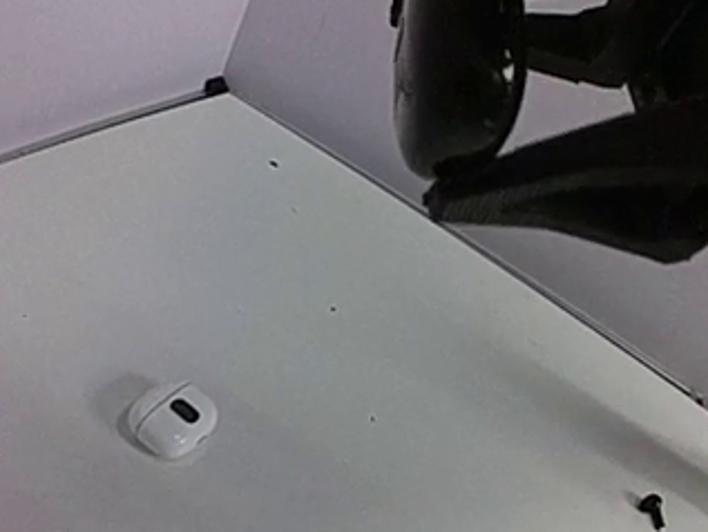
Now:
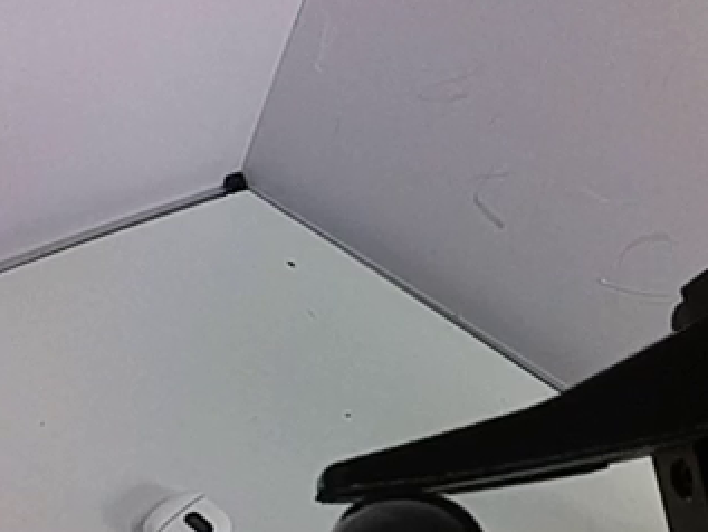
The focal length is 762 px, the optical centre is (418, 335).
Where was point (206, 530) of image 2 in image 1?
[192, 418]
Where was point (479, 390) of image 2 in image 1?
[467, 288]
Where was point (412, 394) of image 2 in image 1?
[396, 290]
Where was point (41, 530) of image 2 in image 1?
[24, 421]
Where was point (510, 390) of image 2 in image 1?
[493, 289]
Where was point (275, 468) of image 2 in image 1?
[261, 359]
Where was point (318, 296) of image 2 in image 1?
[301, 194]
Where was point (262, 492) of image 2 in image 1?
[248, 382]
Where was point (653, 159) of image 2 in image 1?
hidden
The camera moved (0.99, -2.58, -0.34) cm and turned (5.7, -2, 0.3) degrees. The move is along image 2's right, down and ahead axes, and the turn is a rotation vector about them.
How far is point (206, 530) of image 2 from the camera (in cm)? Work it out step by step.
In image 1: (192, 418)
Lens distortion: too large to triangulate
Depth by eye ~ 44.6 cm
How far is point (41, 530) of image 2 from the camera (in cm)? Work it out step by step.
In image 1: (24, 421)
Lens distortion: too large to triangulate
Depth by eye ~ 41.4 cm
